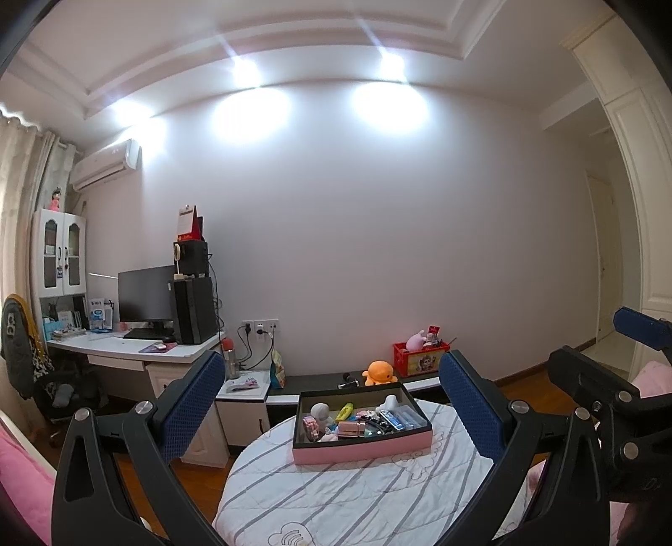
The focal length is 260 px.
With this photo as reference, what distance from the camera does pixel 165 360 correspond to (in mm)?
1028

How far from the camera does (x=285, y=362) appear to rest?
1.588 m

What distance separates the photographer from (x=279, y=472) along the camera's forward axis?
0.378 meters

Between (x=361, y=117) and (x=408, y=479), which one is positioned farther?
(x=361, y=117)

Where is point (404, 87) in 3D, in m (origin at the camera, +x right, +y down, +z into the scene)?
(0.602, -1.515, 1.616)

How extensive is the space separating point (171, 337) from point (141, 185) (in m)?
1.219

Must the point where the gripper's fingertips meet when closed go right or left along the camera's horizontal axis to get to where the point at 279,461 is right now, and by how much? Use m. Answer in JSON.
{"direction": "left", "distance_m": 0.099}

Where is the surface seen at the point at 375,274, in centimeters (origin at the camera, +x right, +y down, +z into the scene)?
(28.9, -1.5, 161.6)

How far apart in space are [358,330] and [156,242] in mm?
1539

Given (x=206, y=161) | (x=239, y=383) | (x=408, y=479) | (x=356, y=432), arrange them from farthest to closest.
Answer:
(x=206, y=161) > (x=239, y=383) > (x=356, y=432) > (x=408, y=479)

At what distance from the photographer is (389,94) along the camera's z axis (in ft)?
5.288

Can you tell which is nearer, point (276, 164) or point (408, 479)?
point (408, 479)

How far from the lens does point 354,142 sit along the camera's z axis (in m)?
1.605

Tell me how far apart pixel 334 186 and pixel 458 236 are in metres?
0.918

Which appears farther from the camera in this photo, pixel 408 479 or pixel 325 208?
pixel 325 208

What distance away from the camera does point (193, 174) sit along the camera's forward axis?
1556mm

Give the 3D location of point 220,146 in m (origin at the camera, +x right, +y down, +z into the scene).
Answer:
(-0.776, -0.926, 1.563)

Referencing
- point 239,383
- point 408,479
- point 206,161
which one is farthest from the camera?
point 206,161

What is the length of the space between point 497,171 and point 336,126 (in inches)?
52.84

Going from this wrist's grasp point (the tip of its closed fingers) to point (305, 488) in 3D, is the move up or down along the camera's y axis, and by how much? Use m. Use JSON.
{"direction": "down", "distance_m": 0.330}

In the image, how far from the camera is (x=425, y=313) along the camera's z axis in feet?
5.366

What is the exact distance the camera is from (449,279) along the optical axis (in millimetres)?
1643

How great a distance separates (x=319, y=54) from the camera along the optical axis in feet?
4.248

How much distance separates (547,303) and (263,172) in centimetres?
255.2

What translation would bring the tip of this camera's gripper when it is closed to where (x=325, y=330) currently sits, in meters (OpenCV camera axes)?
(-0.025, 0.305, 1.471)

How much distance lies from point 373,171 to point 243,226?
0.925 metres

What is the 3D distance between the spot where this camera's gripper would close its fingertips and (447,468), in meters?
0.429
